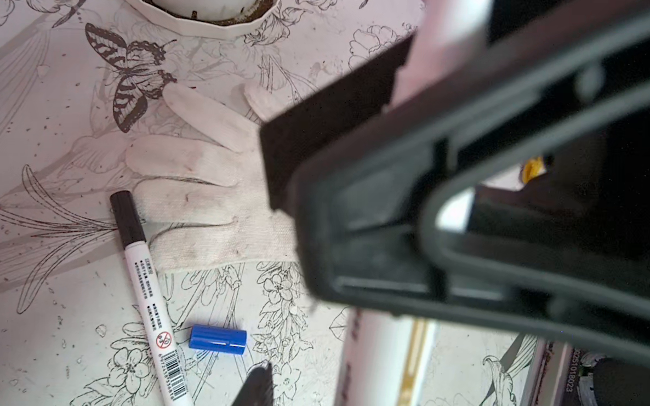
Estimate how far from the lens the surface at 256,333 is. (in centimeters)
25.7
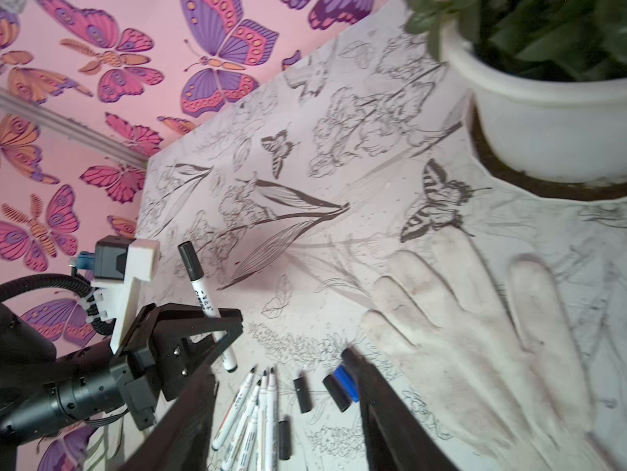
Estimate how far from the lens the surface at 129,84 is. (in centimeters)
52.6
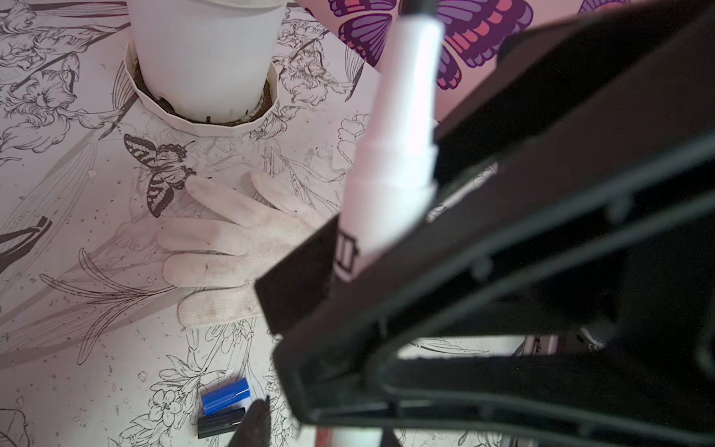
Estimate how far from the lens the surface at 39,74 is. (in centimeters)
27.2
